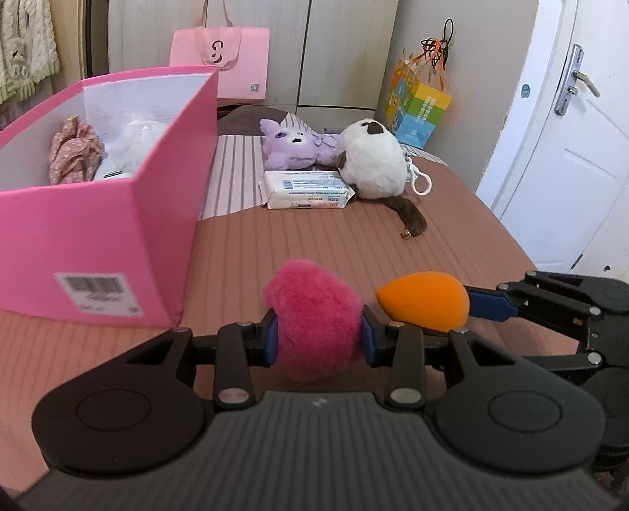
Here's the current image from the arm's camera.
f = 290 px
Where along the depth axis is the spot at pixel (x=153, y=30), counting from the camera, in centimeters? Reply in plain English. 64.6 centimeters, roughly.
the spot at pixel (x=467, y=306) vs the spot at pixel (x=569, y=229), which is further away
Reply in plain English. That's the spot at pixel (x=569, y=229).
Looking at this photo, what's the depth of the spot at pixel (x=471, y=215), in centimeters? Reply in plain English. The depth is 33.3 centimeters.
